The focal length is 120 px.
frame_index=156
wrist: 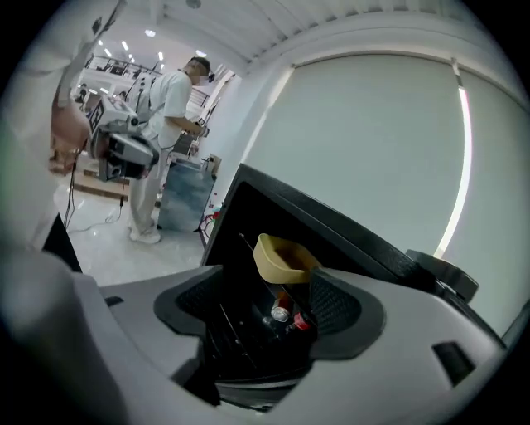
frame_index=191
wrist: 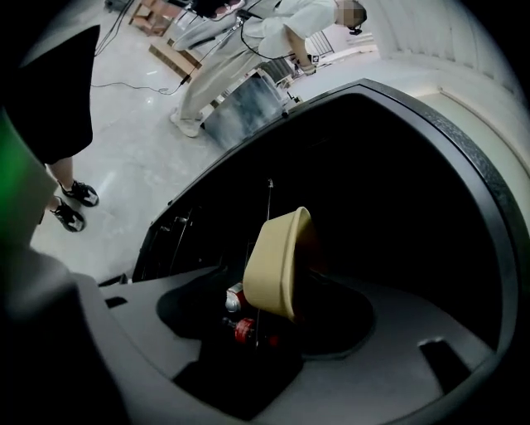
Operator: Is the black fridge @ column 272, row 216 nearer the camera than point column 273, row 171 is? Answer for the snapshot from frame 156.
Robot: yes
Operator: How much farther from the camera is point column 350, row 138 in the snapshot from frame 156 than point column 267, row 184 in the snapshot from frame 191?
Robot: 0.433 m
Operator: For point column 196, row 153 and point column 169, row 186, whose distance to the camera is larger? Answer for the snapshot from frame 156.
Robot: point column 196, row 153
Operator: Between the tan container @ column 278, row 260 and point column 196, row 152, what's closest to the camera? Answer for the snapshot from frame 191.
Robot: the tan container @ column 278, row 260
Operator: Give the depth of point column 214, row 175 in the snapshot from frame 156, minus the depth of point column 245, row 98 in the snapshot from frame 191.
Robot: 0.437 m
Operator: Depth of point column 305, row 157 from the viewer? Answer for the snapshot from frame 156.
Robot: 0.849 m
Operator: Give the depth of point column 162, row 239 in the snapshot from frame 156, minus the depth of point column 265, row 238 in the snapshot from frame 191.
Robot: 1.003 m
